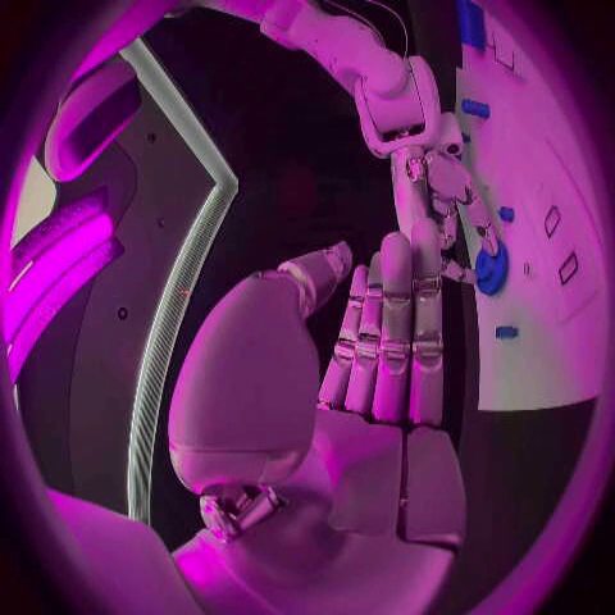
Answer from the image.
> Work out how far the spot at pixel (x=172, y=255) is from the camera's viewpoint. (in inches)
roughly 41.9in
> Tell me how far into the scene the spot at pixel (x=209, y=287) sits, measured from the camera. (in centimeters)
roughly 118.4cm
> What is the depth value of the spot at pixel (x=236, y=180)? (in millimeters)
roughly 1624mm
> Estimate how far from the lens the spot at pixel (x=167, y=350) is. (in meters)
roughly 0.973m
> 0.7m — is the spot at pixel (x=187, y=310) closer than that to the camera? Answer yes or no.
no
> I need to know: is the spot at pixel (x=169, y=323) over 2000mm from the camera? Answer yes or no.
no
